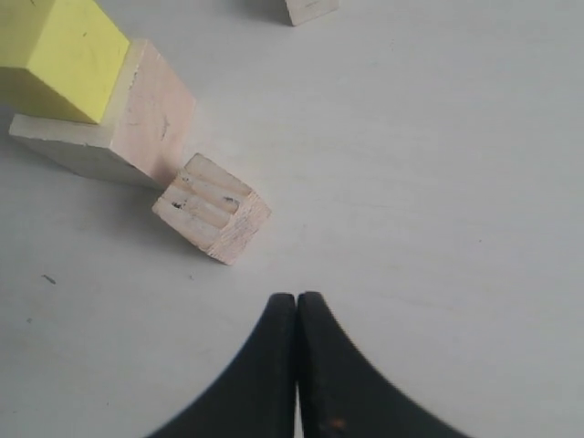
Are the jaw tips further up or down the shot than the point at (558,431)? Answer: up
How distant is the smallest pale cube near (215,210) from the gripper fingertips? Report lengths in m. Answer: 0.173
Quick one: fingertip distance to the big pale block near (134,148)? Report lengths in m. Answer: 0.219
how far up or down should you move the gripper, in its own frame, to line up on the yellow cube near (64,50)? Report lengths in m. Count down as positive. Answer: -0.064
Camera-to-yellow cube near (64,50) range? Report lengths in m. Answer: 0.247
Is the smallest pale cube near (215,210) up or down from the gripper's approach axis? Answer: down
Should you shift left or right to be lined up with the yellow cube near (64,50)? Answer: left
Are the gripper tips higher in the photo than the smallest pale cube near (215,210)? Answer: no
